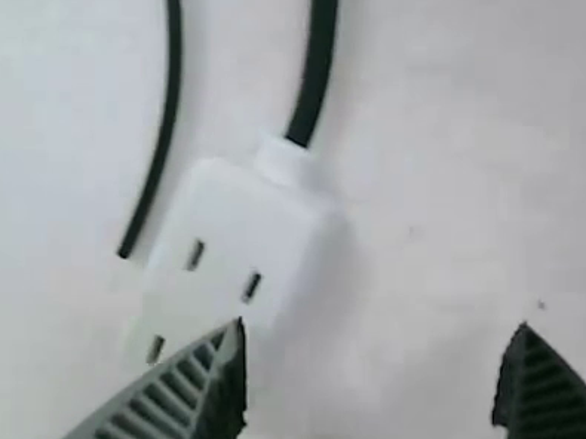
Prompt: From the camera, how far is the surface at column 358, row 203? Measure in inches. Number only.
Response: 5.2

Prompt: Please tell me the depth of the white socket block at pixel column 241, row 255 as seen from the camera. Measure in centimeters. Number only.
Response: 12.0

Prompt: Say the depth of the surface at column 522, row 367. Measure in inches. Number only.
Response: 4.3

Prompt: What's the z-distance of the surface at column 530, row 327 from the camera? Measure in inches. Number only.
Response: 5.1

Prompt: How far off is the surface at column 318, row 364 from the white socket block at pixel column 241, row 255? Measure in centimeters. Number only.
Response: 3.7

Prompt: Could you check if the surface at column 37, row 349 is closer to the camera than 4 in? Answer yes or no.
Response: no

